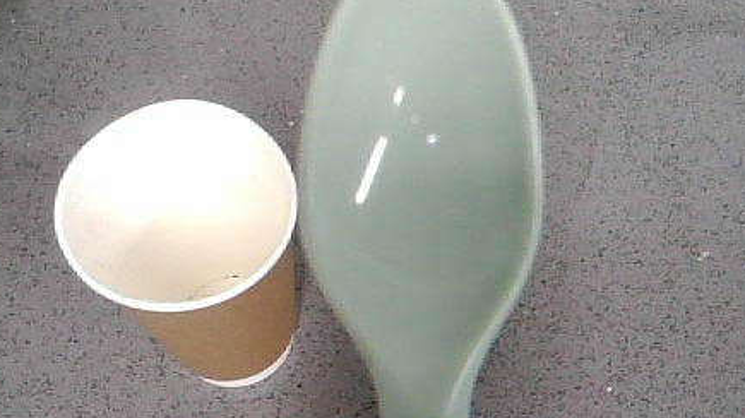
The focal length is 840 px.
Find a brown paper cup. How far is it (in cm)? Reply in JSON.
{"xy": [175, 203], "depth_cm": 36.6}
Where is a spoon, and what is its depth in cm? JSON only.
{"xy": [418, 143], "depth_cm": 12.9}
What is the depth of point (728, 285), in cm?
45.2
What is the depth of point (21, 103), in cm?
48.8
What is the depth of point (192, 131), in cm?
34.1
